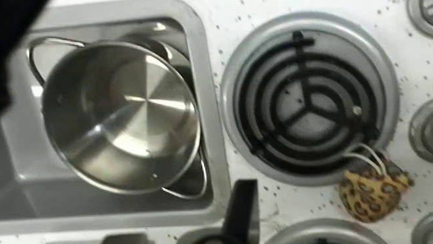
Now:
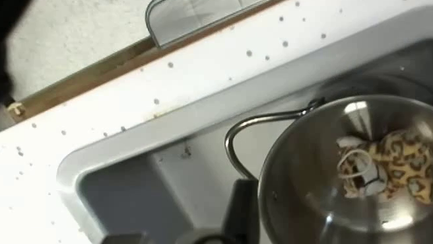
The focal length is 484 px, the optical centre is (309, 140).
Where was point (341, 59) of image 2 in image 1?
[112, 13]
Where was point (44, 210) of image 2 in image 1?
out of view
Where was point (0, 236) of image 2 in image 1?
out of view
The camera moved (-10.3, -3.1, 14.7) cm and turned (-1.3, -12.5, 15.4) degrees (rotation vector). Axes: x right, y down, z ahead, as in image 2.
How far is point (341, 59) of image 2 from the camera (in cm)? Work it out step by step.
Same point in image 1: (112, 13)
Lens distortion: small
With the camera's turn undone = (112, 13) rotated by (1.3, 12.5, -15.4) degrees = (199, 50)
Parallax in x = 199 - 341 = -142 px
Pixels from centre = 199 - 309 = -110 px
Depth = (focal length * move right - pixels from centre * move ahead) / parallax = (484 * (-10.3) - (-110) * 14.7) / (-142) = (-4985.2 - (-1617)) / (-142) = -3368.2 / (-142) = 23.7 cm
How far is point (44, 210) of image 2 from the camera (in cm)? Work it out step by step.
Same point in image 1: out of view, so can't triangulate
Depth by eye ~ 30.9 cm
